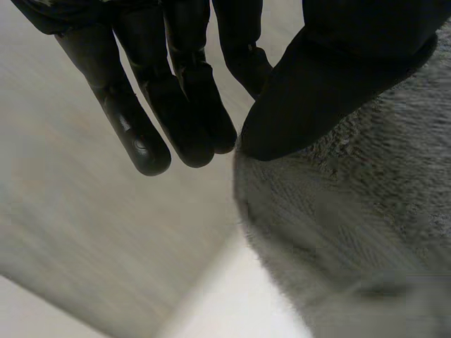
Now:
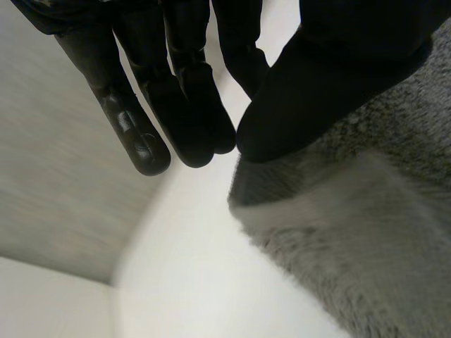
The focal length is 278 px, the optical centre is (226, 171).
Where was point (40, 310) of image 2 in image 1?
out of view
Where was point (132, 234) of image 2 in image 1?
[180, 304]
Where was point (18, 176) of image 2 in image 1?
[89, 229]
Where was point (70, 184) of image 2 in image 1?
[132, 243]
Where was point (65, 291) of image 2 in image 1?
out of view
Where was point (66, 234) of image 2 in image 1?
[118, 293]
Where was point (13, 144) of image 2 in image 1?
[92, 198]
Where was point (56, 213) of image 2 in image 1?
[113, 270]
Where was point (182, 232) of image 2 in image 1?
[236, 323]
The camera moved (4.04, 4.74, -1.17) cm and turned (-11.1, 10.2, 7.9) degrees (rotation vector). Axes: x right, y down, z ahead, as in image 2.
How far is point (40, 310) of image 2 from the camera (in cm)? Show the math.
In image 1: out of view, so can't triangulate
Depth by eye ~ 46.2 cm
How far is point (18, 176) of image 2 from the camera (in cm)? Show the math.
In image 1: (89, 229)
Lens distortion: small
Corrected for the turn = (89, 229) rotated by (11.1, -10.2, -7.9) degrees = (33, 201)
Parallax in y = 201 - 176 = 25 px
Pixels from centre = 201 - 171 = 30 px
Depth = (focal length * move down - pixels from centre * move ahead) / parallax = (278 * 4.74 - 30 * (-1.17)) / 25 = (1317.72 - (-35.1)) / 25 = 1352.82 / 25 = 54.1 cm
